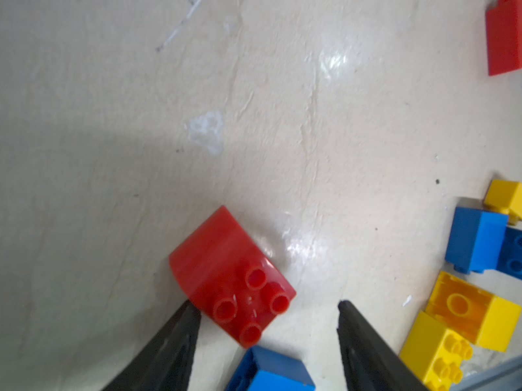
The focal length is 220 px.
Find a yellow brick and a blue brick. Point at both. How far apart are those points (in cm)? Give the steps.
Yellow brick: pixel (483, 316), depth ≈ 13.5 cm
Blue brick: pixel (477, 232), depth ≈ 14.7 cm
Offset in the image plane ≈ 4.7 cm
Depth offset = 14.7 - 13.5 = 1.2 cm
Total distance = √(offset in the image plane² + depth offset²) = √(4.7² + 1.2²) = 4.9 cm
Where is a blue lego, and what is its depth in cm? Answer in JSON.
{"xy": [268, 371], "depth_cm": 10.6}
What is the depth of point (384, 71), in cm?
12.4
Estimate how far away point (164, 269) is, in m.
0.098
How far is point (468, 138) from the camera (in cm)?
15.5
